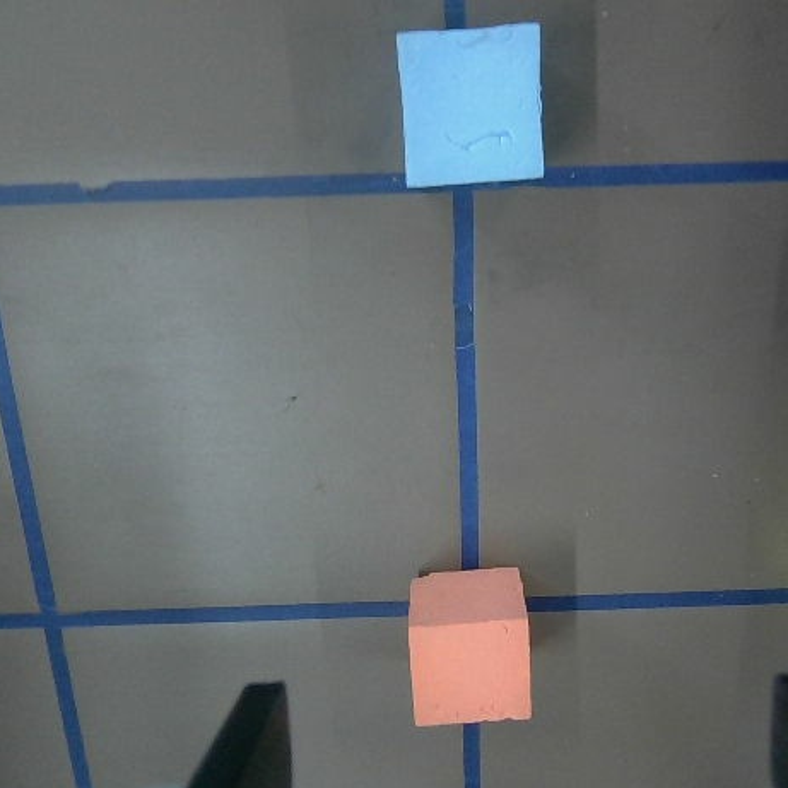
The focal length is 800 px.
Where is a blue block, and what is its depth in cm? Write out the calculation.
Pixel: (472, 110)
Edges: (405, 109), (539, 100)
Size in the image = sqrt((539 - 405)^2 + (109 - 100)^2) = 134 px
Real size: about 5.6 cm
Distance = focal length * real size / size in the image = 800 * 5.6 / 134 = 33.4 cm
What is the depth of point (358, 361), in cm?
42.0
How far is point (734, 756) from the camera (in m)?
0.496
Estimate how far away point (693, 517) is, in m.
0.449
